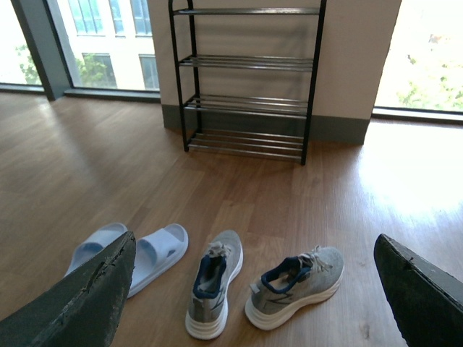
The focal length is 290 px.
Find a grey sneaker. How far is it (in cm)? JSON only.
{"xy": [306, 278], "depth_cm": 57.8}
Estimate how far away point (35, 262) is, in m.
0.746
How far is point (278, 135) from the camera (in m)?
1.292
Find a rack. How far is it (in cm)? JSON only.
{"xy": [259, 144], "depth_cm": 127.4}
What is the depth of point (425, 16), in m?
1.461
